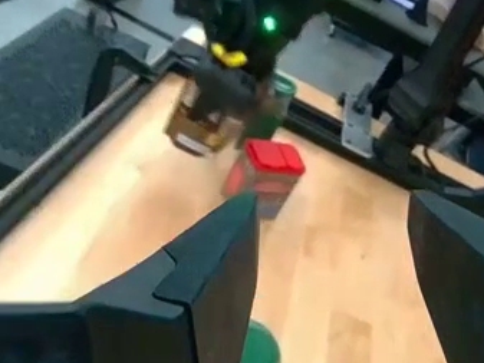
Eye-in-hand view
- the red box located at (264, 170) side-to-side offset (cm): left by 3.8
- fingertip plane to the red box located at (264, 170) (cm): 34.5
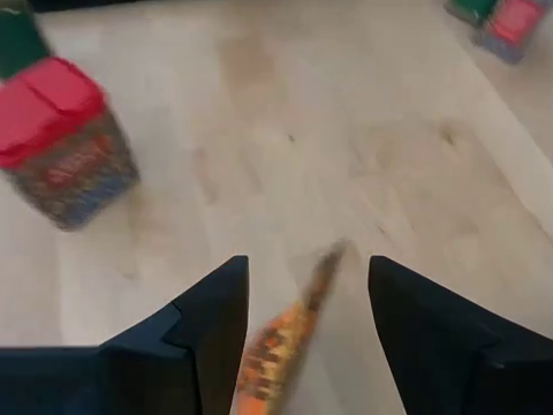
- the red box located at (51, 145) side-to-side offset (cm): left by 12.5
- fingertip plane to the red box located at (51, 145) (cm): 9.1
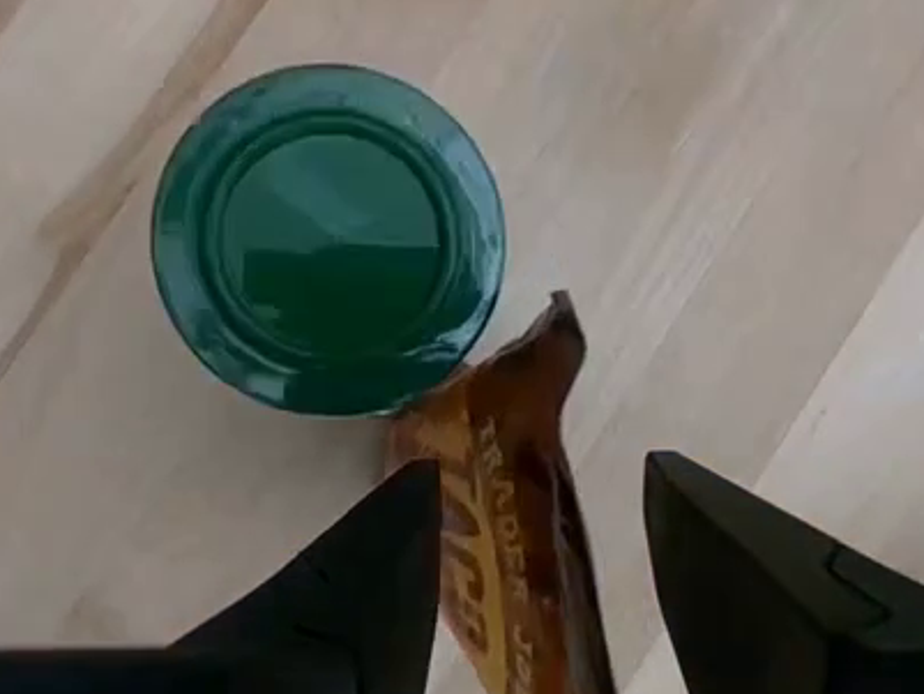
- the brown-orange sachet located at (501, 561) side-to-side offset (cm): left by 0.5
